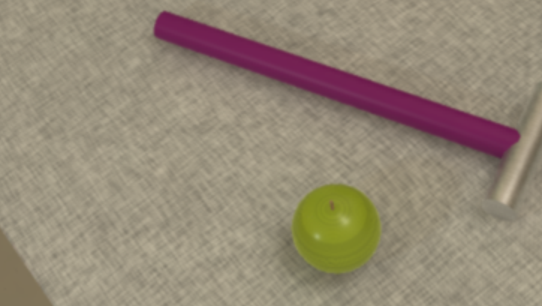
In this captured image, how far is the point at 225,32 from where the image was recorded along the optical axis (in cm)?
89.4

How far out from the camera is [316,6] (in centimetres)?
92.5

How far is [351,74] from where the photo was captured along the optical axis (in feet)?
2.808

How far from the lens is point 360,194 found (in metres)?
0.771
